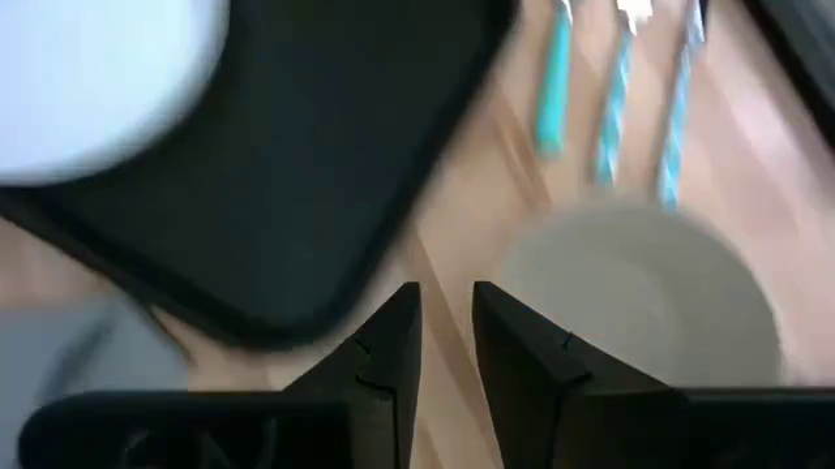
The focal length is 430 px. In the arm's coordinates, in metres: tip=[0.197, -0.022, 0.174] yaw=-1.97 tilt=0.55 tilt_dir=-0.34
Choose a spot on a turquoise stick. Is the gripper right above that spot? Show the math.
Turquoise stick: at (555, 80)
Going straight down, the gripper lands at: (439, 311)
Error right in the picture ≈ 0.090 m
Error up in the picture ≈ 0.176 m
Picture right, in the arm's axes = (cos(yaw), sin(yaw)) = (cos(-1.97), sin(-1.97)) = (-0.389, -0.921)
Picture up, in the arm's axes = (-sin(yaw), cos(yaw)) = (0.921, -0.389)
Move = error right × picture right + error up × picture up = 0.090 × (-0.389, -0.921) + 0.176 × (0.921, -0.389) = (0.127, -0.151) m
New position = tip + move = (0.197, -0.022) + (0.127, -0.151) = (0.324, -0.173) m
Distance to move = √(0.127² + (-0.151)²) = 0.197 m
Lined up (within 0.02 m)? 0.197 ≥ 0.02, so no
